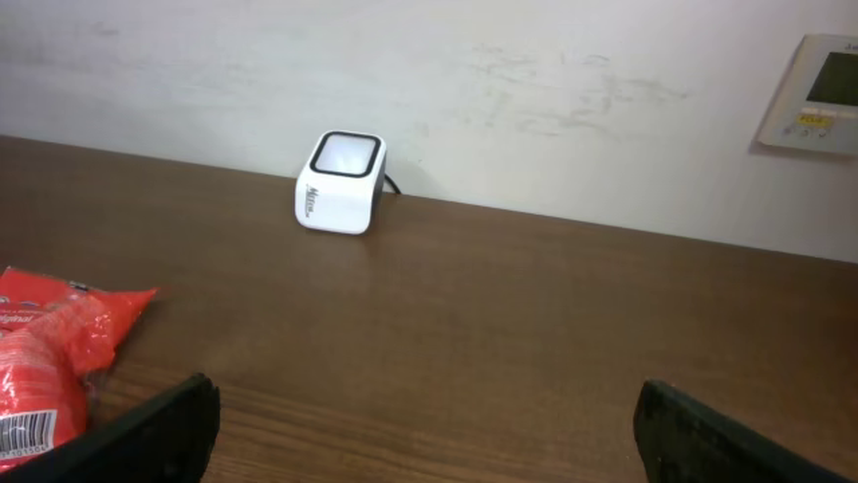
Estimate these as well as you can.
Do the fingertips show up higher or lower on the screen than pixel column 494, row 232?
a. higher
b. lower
b.
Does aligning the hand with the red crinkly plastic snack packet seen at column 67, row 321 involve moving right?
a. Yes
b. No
b.
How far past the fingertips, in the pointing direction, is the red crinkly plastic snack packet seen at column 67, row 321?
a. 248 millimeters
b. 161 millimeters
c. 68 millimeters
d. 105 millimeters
b.
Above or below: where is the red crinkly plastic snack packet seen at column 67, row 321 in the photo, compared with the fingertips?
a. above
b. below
a.
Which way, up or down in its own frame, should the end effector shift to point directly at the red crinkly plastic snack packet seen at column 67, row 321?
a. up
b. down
b.
